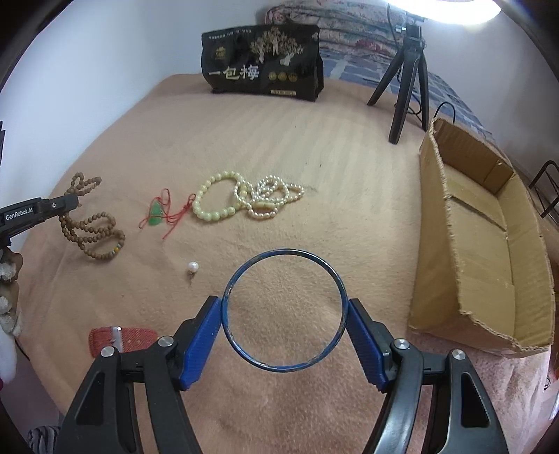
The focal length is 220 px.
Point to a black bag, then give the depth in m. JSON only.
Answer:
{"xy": [262, 66], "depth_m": 0.285}

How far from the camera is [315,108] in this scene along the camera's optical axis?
0.974 ft

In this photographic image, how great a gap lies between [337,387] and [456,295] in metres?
0.096

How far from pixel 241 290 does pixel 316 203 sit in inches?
4.03

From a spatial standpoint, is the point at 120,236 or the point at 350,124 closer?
the point at 120,236

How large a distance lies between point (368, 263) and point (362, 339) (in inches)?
3.61

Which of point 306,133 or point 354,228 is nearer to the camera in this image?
point 354,228

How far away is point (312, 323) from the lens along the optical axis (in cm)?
14.2

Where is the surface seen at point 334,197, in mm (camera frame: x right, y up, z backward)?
(51, 44, -197)

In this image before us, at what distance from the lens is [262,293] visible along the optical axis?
153 mm

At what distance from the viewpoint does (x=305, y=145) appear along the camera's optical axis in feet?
0.787

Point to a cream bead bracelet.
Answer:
[215,199]

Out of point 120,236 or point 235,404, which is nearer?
point 235,404

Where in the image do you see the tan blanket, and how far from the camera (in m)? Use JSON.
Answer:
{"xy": [349, 175], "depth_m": 0.213}

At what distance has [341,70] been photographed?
1.597ft

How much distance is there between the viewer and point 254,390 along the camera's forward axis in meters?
0.119

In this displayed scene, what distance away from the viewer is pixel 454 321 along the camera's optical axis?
83mm

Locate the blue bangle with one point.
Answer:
(284, 309)

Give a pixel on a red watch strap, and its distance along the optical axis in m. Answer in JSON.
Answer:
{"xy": [121, 341], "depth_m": 0.094}

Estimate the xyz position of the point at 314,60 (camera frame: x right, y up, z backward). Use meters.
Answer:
(0.053, 0.292, -0.249)

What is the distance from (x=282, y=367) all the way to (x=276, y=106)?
352mm

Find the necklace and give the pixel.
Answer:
[92, 231]

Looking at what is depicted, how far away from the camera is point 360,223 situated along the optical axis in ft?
0.596
